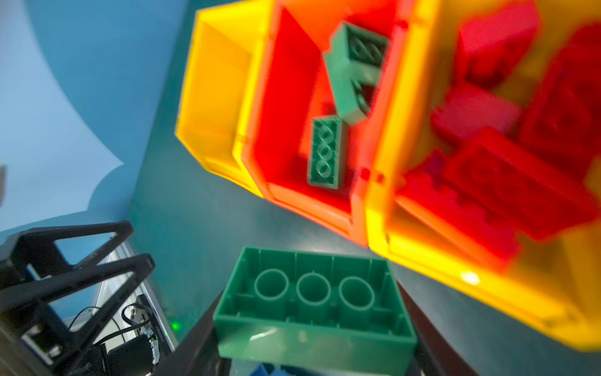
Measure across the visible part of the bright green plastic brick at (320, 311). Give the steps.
Real size ≈ 6.4 cm
Edge pixels: (219, 302), (409, 319)
Apparent size = √((409 − 219)² + (319 − 302)²) = 191 px
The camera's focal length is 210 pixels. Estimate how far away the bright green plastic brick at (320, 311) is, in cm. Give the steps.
Distance = focal length × real size ÷ apparent size = 210 × 6.4 ÷ 191 = 7.0 cm
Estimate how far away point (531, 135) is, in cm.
11.9
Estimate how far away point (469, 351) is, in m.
0.16
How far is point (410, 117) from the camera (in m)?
0.12
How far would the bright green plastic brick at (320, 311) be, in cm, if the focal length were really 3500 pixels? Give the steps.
Distance = focal length × real size ÷ apparent size = 3500 × 6.4 ÷ 191 = 117.3 cm
